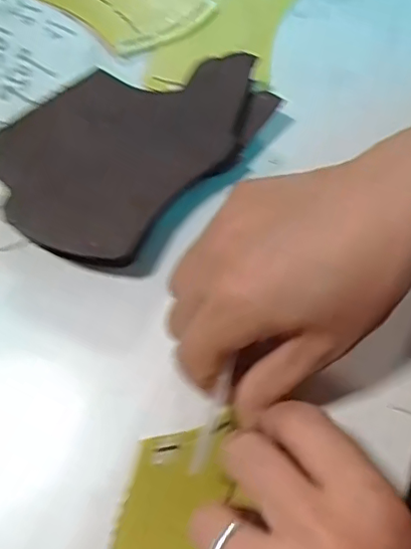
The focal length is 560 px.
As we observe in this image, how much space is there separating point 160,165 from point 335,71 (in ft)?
0.45

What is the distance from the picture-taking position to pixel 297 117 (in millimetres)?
342

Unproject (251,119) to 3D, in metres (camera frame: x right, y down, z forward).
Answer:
(0.027, -0.089, 0.319)

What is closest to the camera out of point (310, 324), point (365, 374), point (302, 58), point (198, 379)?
point (310, 324)

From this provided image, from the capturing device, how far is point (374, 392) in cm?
28.2

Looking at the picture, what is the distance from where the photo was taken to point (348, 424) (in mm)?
278

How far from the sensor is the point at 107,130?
12.20 inches

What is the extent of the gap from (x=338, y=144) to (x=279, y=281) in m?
0.16

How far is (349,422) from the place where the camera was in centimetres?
27.8

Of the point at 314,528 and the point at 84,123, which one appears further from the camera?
the point at 84,123

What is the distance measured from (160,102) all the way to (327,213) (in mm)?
153

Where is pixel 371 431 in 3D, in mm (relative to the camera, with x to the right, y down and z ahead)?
(81, 77, 276)

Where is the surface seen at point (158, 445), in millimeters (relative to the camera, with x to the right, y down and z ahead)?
(-21, 75, 250)

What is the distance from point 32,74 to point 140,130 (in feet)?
0.31

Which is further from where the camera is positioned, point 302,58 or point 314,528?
point 302,58

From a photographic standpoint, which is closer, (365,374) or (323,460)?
(323,460)

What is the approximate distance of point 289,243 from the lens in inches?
8.27

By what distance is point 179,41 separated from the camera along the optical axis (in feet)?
1.17

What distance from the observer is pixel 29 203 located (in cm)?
29.7

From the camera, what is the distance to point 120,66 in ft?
1.16

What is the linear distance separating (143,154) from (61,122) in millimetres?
49

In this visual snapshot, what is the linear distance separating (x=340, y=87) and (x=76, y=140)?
0.17 metres

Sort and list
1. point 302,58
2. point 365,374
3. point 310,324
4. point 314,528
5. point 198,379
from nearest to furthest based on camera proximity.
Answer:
point 314,528
point 310,324
point 198,379
point 365,374
point 302,58
